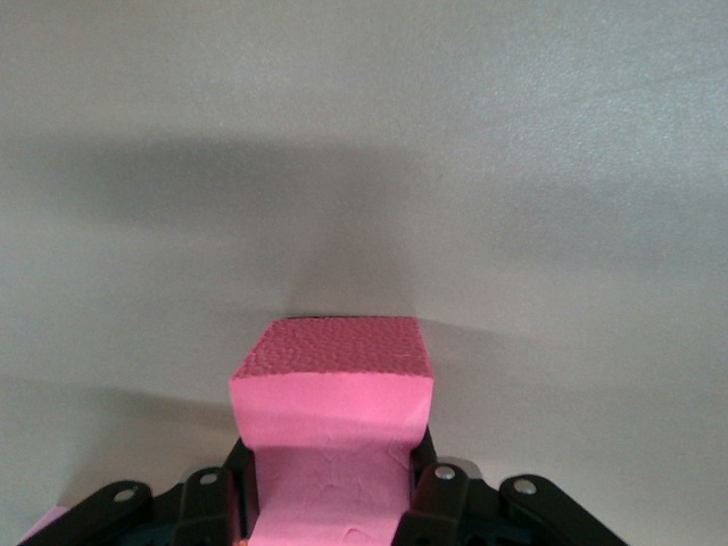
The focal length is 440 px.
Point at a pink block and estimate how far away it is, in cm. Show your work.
Location: (332, 393)
Endpoints: (240, 431), (423, 431)
Apparent size = 423 - 240 = 183 px
Physical size ≈ 5.5 cm
Distance = focal length · physical size / apparent size = 440 · 5.5 / 183 = 13.2 cm
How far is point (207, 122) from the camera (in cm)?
16.7
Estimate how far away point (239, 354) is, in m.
0.193
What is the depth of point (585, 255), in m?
0.166
